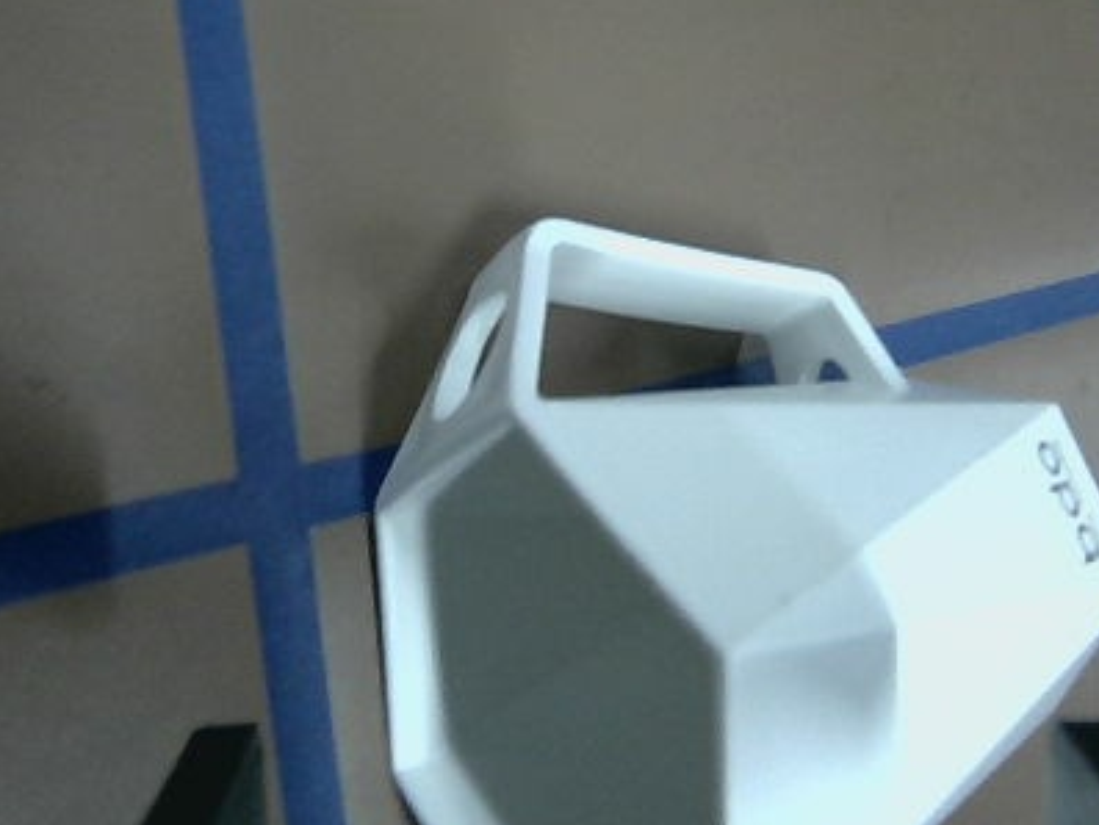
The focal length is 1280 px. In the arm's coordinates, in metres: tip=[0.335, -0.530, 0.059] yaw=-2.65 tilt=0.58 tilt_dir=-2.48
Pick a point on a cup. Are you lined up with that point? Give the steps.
Cup: at (776, 635)
Where the gripper would land: (660, 738)
Gap right in the picture ≈ 0.009 m
Gap up in the picture ≈ 0.015 m
Picture right, in the arm's axes = (cos(yaw), sin(yaw)) = (cos(-2.65), sin(-2.65)) = (-0.882, -0.472)
Picture up, in the arm's axes = (-sin(yaw), cos(yaw)) = (0.472, -0.882)
Move = gap right × picture right + gap up × picture up = 0.009 × (-0.882, -0.472) + 0.015 × (0.472, -0.882) = (-0.001, -0.017) m
Target = tip + move = (0.335, -0.530) + (-0.001, -0.017) = (0.334, -0.547) m
Distance to move = √((-0.001)² + (-0.017)²) = 0.017 m
Lined up (within 0.02 m)? 0.017 < 0.02, so yes
